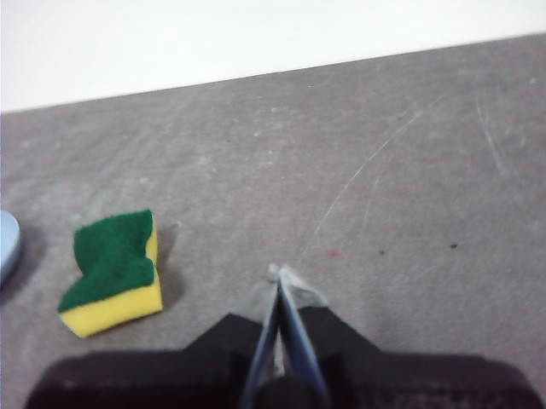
Along the gripper's pointing direction, would the sponge lie beyond a 60 millimetres advance?
Yes.
In the gripper's own frame, what is the left/right and up/down move toward the sponge in mm?
111 left, 80 down
Could you work out how far sideways the hand must move to line up with the thin pale scratch at pixel (501, 169) in mm?
207 right
